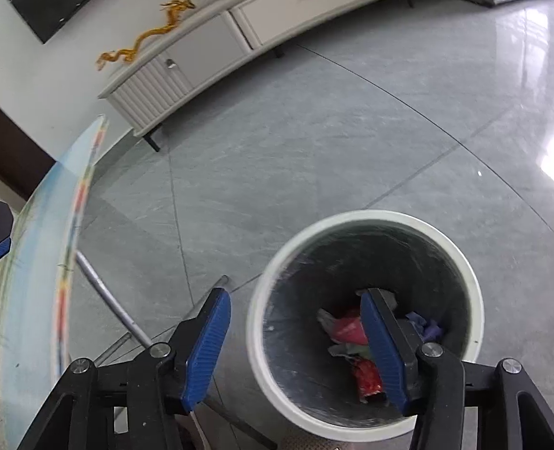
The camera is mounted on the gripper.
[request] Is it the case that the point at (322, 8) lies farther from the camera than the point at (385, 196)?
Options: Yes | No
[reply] Yes
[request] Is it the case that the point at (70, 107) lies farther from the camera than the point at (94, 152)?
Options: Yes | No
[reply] Yes
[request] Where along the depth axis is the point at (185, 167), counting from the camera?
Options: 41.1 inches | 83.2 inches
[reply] 41.1 inches
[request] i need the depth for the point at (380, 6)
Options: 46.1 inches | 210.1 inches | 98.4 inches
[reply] 46.1 inches
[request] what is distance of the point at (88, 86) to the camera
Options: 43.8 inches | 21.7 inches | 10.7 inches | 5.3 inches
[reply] 43.8 inches
